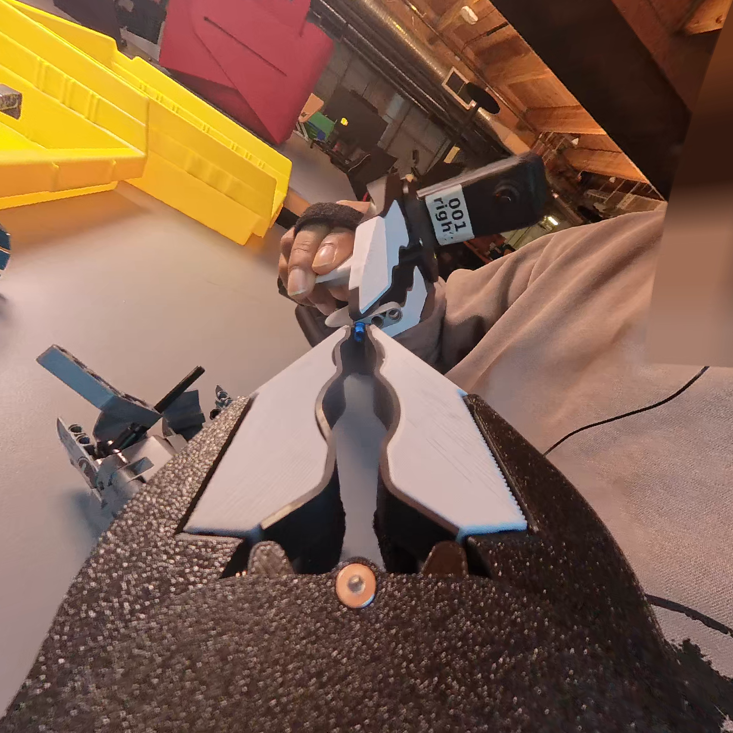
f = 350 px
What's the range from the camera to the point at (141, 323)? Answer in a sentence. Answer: The depth is 0.264 metres.
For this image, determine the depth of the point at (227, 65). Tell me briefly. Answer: Roughly 0.797 metres from the viewpoint.
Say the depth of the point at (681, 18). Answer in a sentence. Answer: It's roughly 3.027 metres from the lens.
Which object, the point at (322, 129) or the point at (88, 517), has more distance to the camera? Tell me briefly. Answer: The point at (322, 129), by depth.
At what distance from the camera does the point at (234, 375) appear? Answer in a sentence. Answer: It's roughly 0.278 metres from the lens.
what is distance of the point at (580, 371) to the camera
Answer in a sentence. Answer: I'd say 0.259 metres.
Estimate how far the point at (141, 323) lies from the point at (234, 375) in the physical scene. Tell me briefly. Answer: About 0.078 metres apart.
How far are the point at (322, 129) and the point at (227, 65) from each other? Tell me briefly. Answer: Approximately 3.697 metres.
